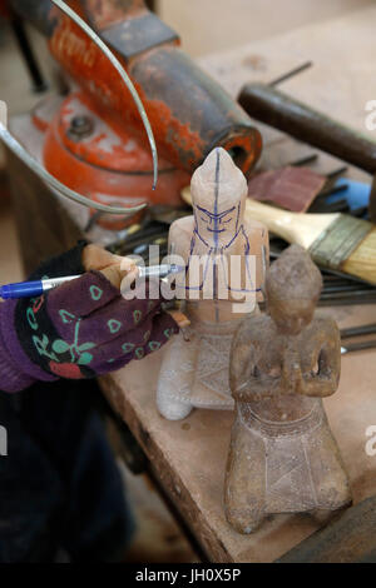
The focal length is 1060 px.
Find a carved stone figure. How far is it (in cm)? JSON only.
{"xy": [285, 403], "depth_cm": 81.9}
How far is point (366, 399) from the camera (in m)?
0.941
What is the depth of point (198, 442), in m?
0.920
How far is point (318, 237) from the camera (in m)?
1.032
